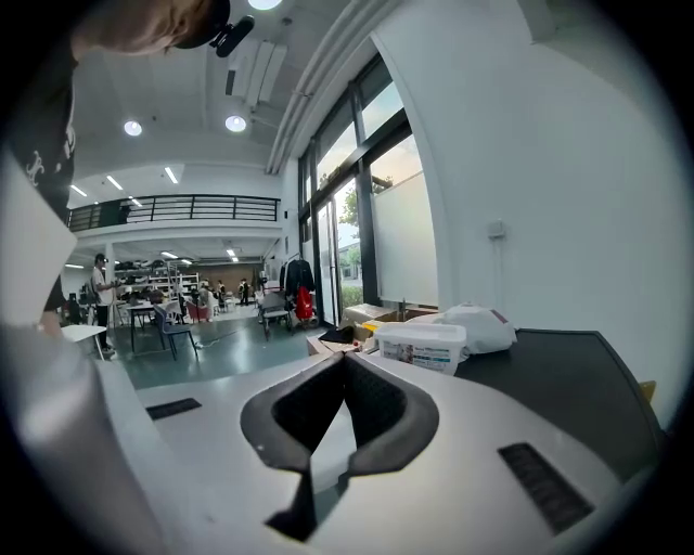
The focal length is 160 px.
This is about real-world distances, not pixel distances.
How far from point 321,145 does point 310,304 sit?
338.1 centimetres

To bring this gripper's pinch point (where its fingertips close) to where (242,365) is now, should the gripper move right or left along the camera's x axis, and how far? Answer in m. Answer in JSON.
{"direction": "left", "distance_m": 1.287}

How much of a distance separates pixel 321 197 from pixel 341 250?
112.3cm

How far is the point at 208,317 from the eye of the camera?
3991 millimetres

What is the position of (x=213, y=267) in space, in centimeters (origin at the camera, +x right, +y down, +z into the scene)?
(-517.0, -12.7, 532.1)

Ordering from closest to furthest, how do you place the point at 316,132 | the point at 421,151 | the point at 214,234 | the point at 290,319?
the point at 421,151, the point at 290,319, the point at 316,132, the point at 214,234

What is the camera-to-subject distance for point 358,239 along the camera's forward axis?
2.154 meters

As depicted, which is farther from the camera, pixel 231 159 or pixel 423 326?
pixel 231 159

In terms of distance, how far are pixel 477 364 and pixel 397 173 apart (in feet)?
5.917

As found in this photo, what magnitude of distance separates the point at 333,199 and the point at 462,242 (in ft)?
7.367

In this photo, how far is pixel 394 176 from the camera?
5.221 ft

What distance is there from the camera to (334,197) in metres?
2.618

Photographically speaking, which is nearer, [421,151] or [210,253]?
[421,151]

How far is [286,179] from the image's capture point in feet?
12.757

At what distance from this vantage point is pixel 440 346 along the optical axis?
23.1 centimetres

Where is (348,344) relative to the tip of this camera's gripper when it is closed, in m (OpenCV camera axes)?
(0.021, 0.525, 1.114)

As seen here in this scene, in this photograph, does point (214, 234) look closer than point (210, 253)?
Yes

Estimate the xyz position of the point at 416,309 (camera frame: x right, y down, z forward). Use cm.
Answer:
(66.7, 37.1, 146.9)

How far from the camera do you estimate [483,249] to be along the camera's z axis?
0.737m

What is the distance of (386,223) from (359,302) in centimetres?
109.4

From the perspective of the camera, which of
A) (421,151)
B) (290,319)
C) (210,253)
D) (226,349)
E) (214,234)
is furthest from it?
(210,253)

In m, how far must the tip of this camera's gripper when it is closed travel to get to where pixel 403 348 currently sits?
0.212

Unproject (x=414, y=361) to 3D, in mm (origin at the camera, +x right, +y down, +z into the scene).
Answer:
(119, 160, 255)

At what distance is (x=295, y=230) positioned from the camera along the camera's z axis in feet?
12.894

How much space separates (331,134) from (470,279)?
11.555 ft

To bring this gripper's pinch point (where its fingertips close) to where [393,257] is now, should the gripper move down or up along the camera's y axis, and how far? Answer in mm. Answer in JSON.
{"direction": "up", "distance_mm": 191}

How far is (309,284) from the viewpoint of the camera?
3.067m
